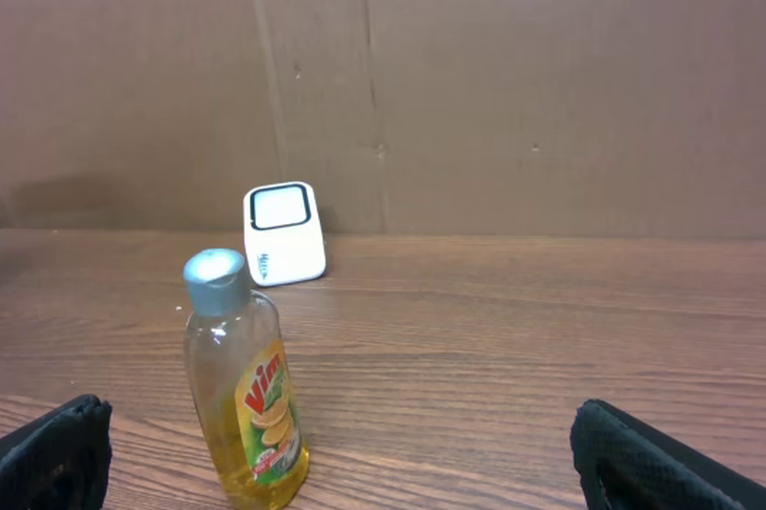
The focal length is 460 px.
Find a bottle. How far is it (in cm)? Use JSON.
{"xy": [238, 374], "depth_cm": 23.9}
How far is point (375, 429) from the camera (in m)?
0.333
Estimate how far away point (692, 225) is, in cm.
54.3
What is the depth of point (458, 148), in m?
0.582
